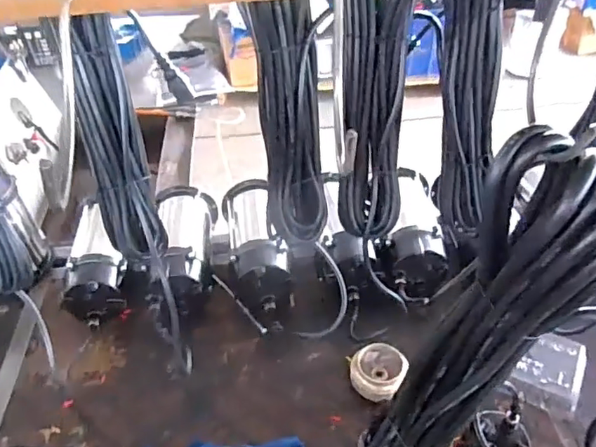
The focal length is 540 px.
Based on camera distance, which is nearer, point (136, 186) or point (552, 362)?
point (136, 186)

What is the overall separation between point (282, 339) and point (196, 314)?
19.4cm

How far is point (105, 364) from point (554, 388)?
76.2 cm

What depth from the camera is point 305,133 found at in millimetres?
620

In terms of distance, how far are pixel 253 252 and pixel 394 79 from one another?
522 mm

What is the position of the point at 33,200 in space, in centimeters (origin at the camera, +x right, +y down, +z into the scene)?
(-78.2, -6.7, 157.9)

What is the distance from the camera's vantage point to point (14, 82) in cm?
170.3

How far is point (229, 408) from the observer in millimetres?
852

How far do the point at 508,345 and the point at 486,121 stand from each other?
38.4cm

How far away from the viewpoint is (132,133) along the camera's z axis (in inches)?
23.60

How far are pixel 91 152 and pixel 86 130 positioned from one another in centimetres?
2.7

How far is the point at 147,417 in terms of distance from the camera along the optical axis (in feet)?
2.856

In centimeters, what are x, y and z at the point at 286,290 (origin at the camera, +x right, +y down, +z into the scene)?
(-2.2, 12.9, 102.6)

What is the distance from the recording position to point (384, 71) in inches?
22.76

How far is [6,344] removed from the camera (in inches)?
39.43

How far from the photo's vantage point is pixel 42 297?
1.058 m

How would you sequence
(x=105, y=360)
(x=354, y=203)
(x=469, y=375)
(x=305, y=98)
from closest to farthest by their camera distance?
1. (x=469, y=375)
2. (x=305, y=98)
3. (x=354, y=203)
4. (x=105, y=360)

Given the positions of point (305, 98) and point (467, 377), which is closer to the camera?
point (467, 377)

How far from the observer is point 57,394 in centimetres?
90.9

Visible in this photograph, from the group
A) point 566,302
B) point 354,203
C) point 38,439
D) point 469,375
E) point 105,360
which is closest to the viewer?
point 566,302

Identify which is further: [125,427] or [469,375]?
[125,427]

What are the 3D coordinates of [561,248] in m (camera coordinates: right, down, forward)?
(0.117, 0.011, 0.244)

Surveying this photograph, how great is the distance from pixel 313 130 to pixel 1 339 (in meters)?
0.763
